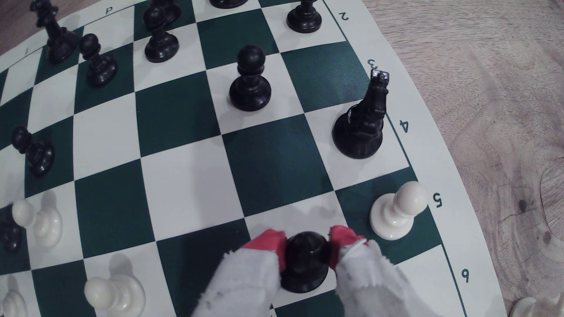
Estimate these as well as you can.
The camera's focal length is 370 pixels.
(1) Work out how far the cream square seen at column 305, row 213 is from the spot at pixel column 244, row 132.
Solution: It's about 4.3 cm.
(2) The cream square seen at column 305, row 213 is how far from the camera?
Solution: Looks like 14.2 cm.
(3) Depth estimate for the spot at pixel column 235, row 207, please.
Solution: The depth is 14.0 cm.
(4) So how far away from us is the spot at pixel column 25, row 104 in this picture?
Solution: Depth: 15.3 cm.
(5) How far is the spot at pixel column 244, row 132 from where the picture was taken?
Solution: 15.4 cm.
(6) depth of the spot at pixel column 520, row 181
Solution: I'd say 15.7 cm.
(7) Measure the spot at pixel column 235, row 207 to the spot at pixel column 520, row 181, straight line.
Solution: Best guess: 14.3 cm.
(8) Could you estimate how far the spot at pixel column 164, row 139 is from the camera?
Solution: 15.0 cm from the camera.
